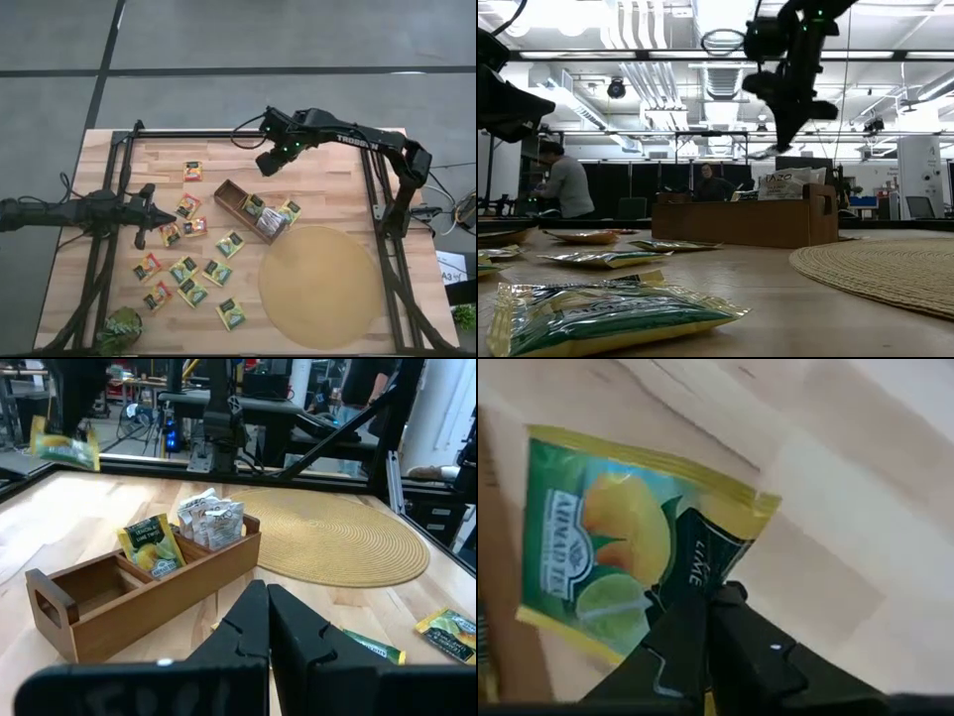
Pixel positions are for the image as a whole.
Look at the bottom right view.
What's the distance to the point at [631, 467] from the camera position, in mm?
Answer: It's roughly 110 mm from the lens.
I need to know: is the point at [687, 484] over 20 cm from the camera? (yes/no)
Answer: no
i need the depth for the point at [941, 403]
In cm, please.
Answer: Around 25.0 cm.
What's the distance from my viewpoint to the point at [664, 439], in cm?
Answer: Approximately 24.9 cm.
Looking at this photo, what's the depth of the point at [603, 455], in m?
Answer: The depth is 0.112 m.
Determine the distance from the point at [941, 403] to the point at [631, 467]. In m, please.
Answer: Best guess: 0.207 m.
